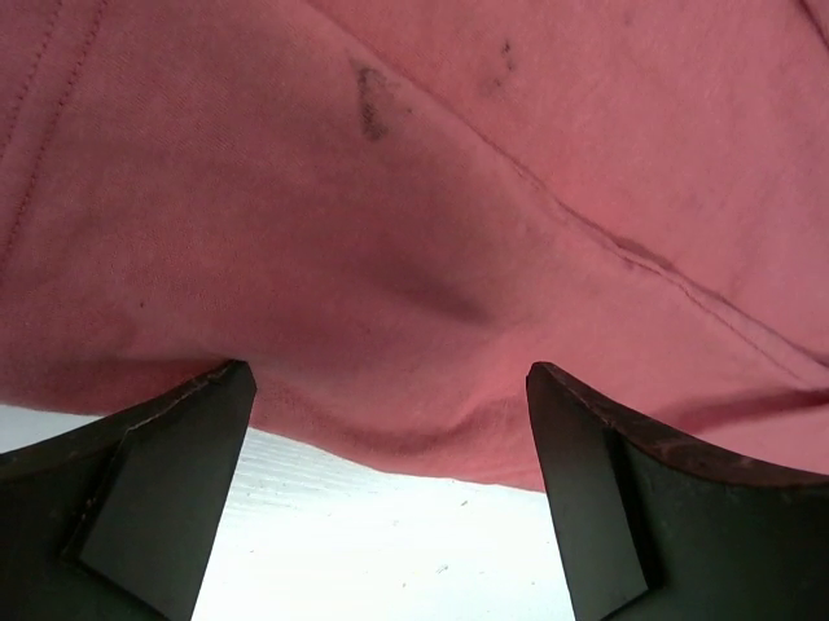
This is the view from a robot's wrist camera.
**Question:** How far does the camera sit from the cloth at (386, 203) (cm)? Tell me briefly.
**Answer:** Approximately 13.6cm.

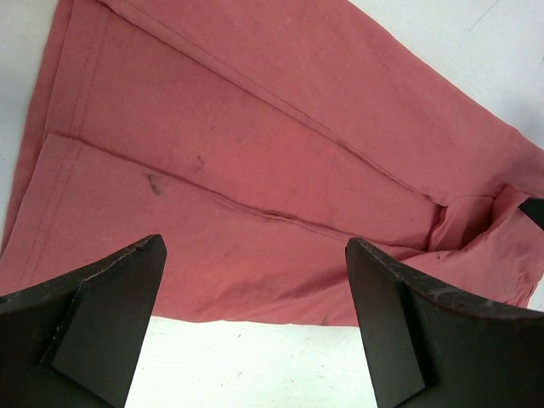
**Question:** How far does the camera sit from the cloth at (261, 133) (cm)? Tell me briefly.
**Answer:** Approximately 26.9cm.

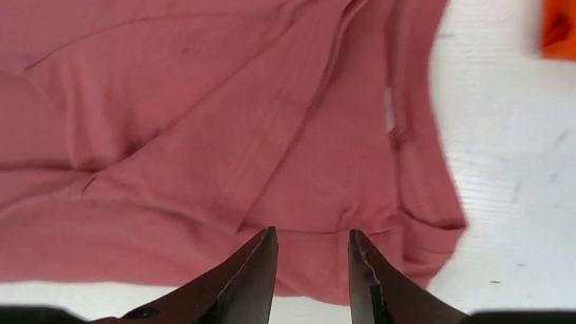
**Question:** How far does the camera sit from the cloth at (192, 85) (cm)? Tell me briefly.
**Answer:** Approximately 26.1cm.

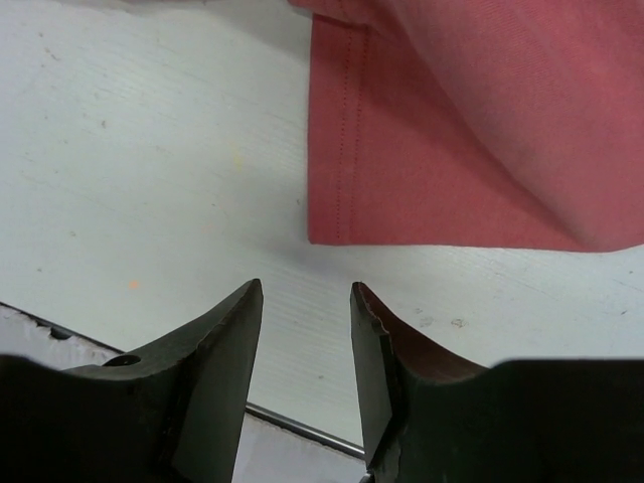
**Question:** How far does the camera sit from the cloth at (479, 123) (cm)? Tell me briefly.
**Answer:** Approximately 14.7cm.

